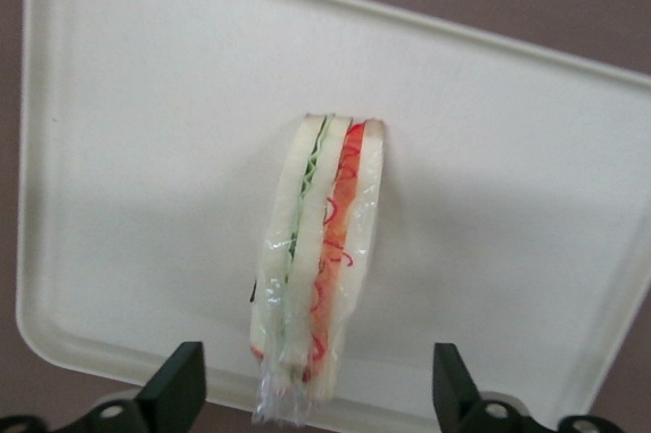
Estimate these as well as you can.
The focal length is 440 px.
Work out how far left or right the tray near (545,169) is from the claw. Just about 0.124 m right.
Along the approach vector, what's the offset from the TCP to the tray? 0.104 m more.
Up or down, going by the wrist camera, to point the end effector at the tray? Camera frame says up.
